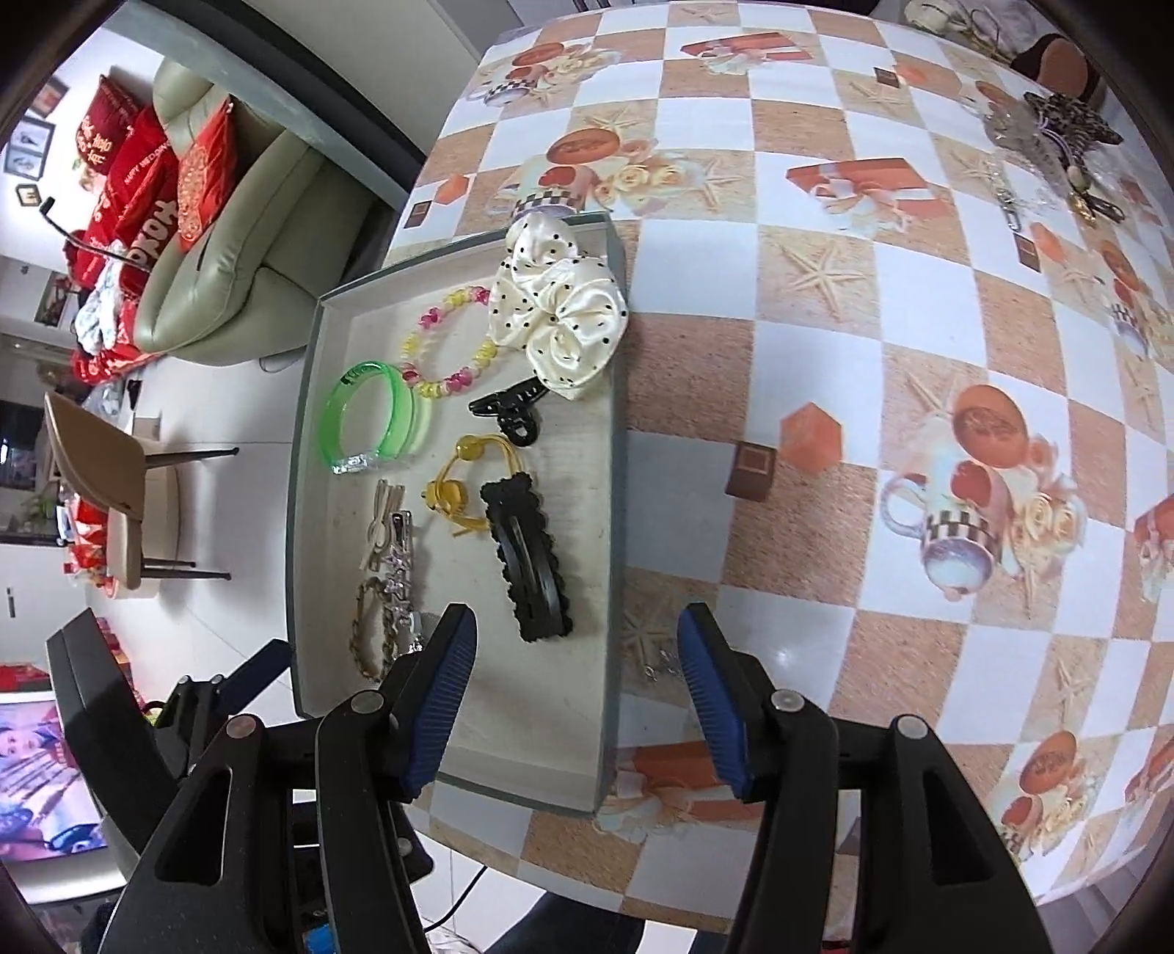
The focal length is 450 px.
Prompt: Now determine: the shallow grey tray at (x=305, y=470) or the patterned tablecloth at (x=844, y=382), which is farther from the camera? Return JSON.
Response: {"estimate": "shallow grey tray"}

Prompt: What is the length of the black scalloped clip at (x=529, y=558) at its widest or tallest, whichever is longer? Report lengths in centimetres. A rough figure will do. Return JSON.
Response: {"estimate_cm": 8}

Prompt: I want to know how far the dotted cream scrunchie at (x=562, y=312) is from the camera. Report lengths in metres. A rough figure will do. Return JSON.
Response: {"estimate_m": 0.18}

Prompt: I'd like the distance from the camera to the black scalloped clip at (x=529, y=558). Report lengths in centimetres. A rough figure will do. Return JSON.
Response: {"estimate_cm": 21}

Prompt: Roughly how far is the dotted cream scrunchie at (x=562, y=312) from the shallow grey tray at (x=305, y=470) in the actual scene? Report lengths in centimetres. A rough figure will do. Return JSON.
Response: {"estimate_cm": 20}

